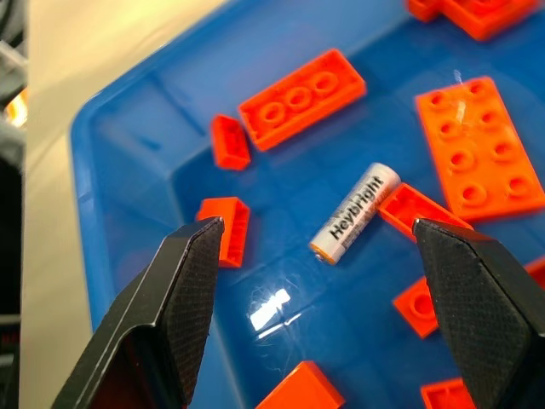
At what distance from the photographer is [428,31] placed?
176 mm

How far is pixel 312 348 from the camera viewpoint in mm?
135

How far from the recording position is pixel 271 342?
0.142m

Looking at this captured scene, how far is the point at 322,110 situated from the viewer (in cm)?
17.3

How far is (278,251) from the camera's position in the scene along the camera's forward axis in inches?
6.19

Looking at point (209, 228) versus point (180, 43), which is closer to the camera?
point (209, 228)

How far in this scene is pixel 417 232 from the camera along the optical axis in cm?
9.9

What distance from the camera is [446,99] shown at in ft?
0.482

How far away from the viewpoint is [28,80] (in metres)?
0.328

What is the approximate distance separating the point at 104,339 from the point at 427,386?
0.350 feet

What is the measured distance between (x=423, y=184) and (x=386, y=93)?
54 mm

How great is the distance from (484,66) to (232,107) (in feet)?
0.417

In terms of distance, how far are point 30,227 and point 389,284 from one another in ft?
0.789

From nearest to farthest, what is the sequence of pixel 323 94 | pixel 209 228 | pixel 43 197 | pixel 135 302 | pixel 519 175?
pixel 135 302 < pixel 209 228 < pixel 519 175 < pixel 323 94 < pixel 43 197

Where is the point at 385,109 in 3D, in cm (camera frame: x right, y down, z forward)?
(5.8, -4.7, 16.6)

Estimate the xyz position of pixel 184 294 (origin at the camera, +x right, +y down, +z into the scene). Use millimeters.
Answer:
(-17, 18, 69)

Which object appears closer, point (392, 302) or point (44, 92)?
point (392, 302)

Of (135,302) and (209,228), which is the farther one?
(209,228)

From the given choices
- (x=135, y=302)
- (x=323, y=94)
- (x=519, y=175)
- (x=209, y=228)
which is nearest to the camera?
(x=135, y=302)

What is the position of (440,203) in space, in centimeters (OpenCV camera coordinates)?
(7.3, 0.0, 14.1)

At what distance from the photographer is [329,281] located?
143 millimetres

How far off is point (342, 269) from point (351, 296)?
0.012 m
